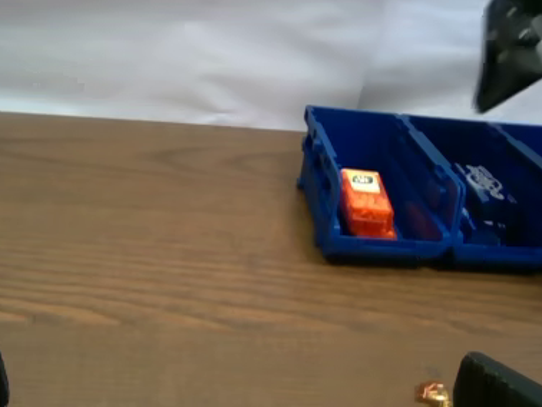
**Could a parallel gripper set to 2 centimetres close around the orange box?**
no

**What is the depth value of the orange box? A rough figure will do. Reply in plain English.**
The orange box appears at a camera distance of 40 centimetres.

